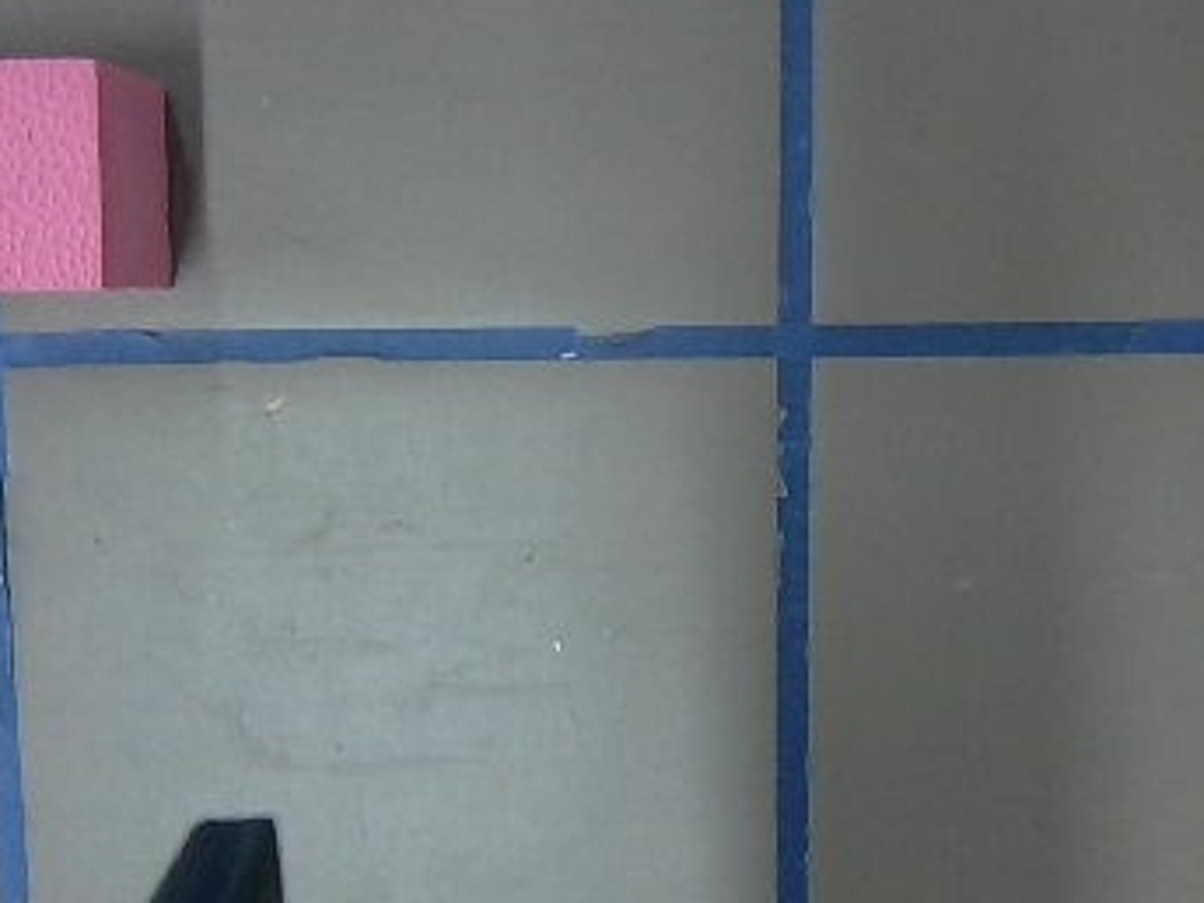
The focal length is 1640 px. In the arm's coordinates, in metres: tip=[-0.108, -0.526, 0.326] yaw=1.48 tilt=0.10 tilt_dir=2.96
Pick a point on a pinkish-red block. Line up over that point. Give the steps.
Pinkish-red block: at (15, 173)
Where the gripper would land: (711, 460)
Error right in the image ≈ -0.178 m
Error up in the image ≈ 0.084 m
Image right, in the arm's axes = (cos(yaw), sin(yaw)) = (cos(1.48), sin(1.48)) = (0.091, 0.996)
Image up, in the arm's axes = (-sin(yaw), cos(yaw)) = (-0.996, 0.091)
Move = error right · image right + error up · image up = -0.178 · (0.091, 0.996) + 0.084 · (-0.996, 0.091) = (-0.100, -0.170) m
Target = tip + move = (-0.108, -0.526) + (-0.100, -0.170) = (-0.208, -0.696) m
Distance to move = √((-0.100)² + (-0.170)²) = 0.197 m
Already lined up (within 0.02 m)? 0.197 ≥ 0.02, so no
